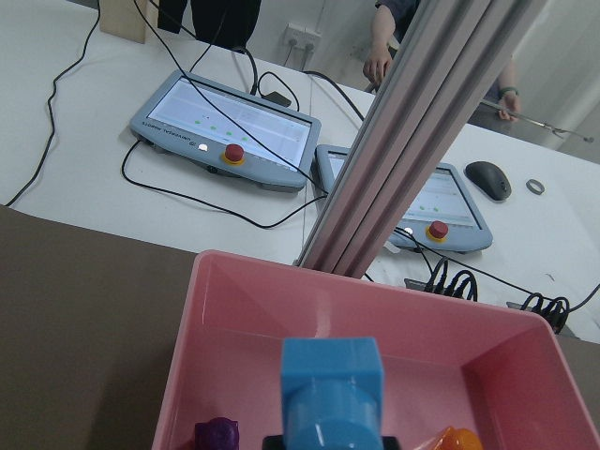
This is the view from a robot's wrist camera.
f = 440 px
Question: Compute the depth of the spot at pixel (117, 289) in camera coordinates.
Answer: about 41.1 cm

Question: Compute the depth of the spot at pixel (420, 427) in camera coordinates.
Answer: about 40.3 cm

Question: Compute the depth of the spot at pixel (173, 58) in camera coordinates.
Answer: about 92.1 cm

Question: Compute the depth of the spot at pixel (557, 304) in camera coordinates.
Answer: about 63.0 cm

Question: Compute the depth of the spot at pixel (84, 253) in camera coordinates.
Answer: about 42.6 cm

